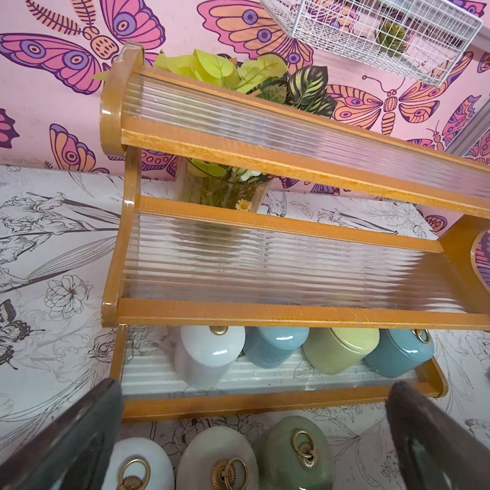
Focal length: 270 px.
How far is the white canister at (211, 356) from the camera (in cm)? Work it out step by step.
Real size ≈ 7.1 cm
Endpoints: (174, 356), (237, 357)
Apparent size = √((237 − 174)² + (357 − 356)²) = 63 px
Depth = focal length × real size ÷ apparent size = 270 × 7.1 ÷ 63 = 30.4 cm
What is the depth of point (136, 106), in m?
0.177
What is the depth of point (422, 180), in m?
0.256
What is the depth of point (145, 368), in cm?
35.0
